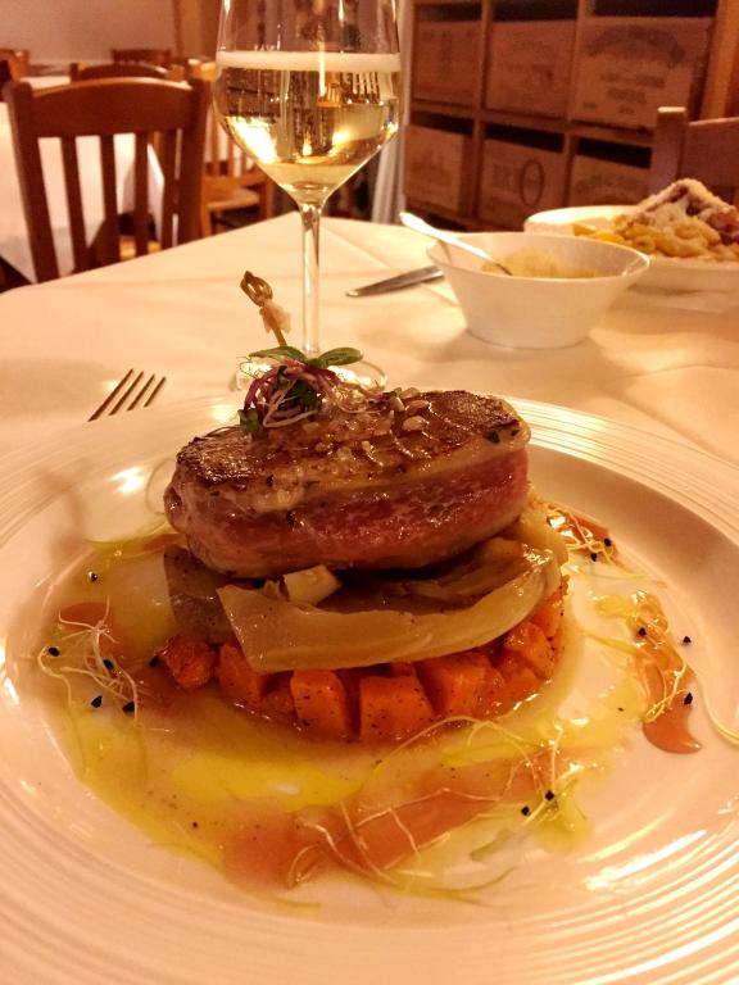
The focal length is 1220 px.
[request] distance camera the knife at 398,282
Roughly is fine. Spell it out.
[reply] Eighty-three centimetres.
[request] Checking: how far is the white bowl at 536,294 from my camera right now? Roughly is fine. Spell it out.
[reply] Sixty-eight centimetres.
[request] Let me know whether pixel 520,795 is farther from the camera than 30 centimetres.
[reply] Yep.
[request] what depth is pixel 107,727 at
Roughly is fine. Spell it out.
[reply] Forty-eight centimetres.
